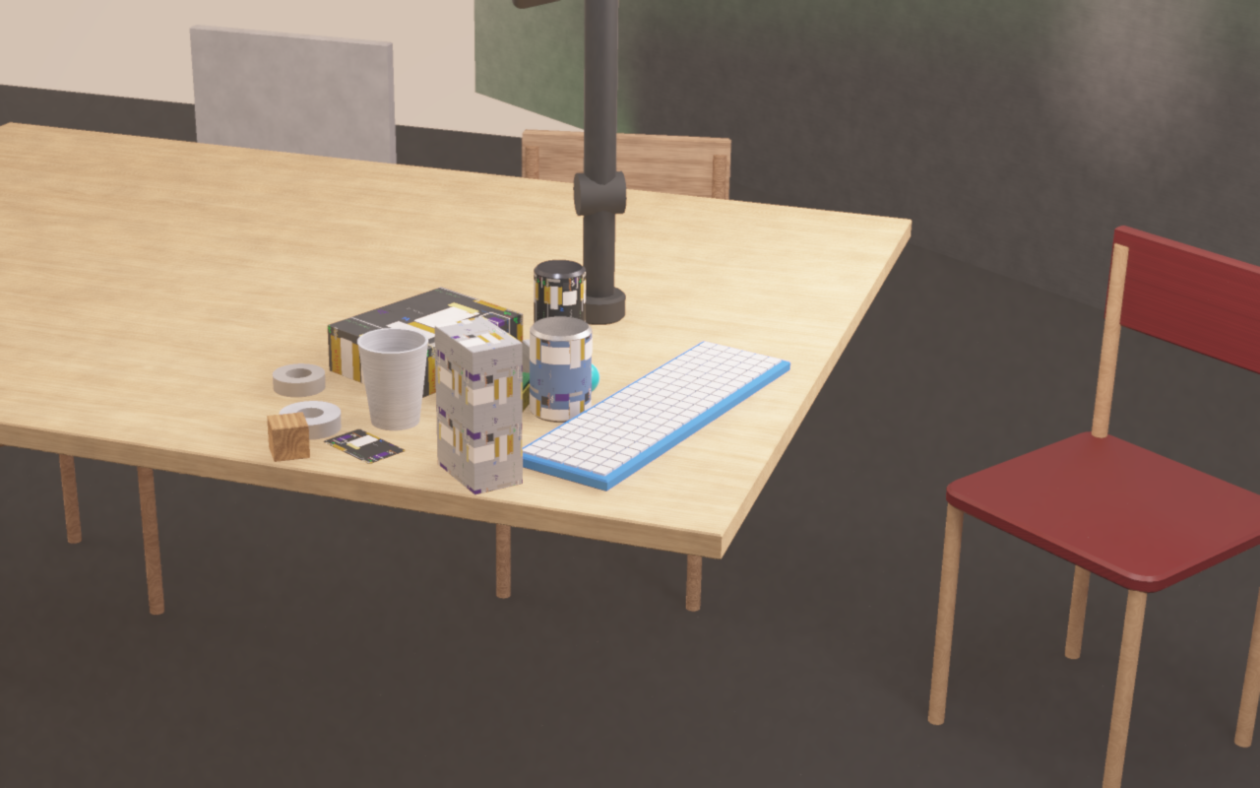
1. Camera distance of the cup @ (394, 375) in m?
Approx. 2.22 m
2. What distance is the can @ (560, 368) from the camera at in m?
Approx. 2.26 m
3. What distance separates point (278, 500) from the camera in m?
Approx. 4.23 m
